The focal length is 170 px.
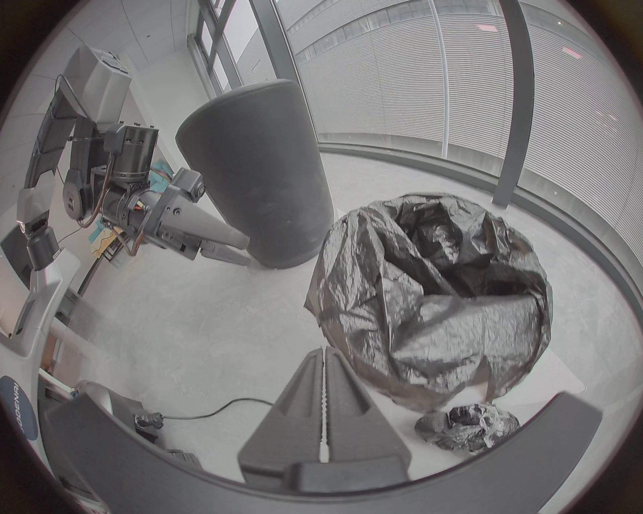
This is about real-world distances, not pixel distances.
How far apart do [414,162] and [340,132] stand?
665 millimetres

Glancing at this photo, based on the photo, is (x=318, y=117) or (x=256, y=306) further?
(x=318, y=117)

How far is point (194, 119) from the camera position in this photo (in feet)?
0.684

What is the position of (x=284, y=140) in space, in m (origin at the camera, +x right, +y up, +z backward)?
(-0.071, 0.227, -0.294)

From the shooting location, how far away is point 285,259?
47.5 centimetres

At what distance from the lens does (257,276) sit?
0.520 meters

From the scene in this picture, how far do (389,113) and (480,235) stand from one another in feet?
3.190

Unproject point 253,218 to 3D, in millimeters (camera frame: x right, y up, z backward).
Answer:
(-151, 88, -368)

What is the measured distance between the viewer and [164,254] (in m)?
0.896

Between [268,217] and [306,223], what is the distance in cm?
9.7

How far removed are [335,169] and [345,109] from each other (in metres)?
0.459

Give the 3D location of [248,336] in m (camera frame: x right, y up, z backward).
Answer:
(-0.177, -0.194, -0.388)

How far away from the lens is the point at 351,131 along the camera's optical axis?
3.358 ft

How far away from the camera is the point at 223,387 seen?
30.9 centimetres

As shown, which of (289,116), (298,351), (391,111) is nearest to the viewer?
(289,116)

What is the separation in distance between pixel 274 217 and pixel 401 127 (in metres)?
0.887

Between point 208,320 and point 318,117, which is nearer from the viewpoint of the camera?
point 208,320

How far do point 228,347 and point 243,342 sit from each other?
1.85 inches

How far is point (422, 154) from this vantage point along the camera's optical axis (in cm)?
73.6

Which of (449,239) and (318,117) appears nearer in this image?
(449,239)

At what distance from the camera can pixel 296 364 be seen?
1.050ft

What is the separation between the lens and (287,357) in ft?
1.099

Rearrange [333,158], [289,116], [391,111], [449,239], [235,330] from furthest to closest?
[333,158], [391,111], [235,330], [289,116], [449,239]
